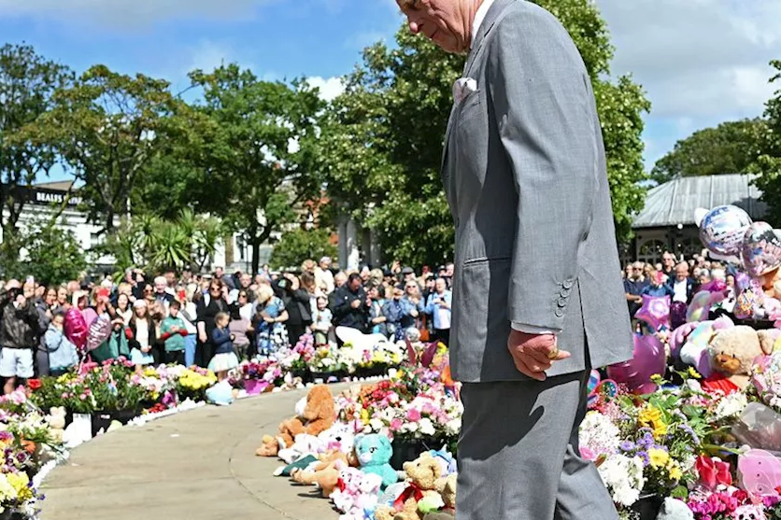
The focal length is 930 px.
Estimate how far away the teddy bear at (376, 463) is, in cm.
548.6
